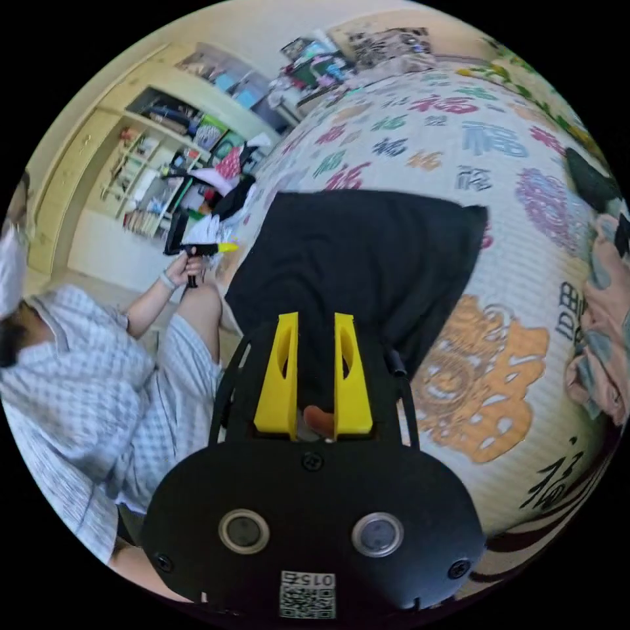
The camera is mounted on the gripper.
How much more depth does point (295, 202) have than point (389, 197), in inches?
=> ~5.8 inches
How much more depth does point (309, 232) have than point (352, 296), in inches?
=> ~3.3 inches
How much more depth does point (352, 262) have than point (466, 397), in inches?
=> ~4.4 inches
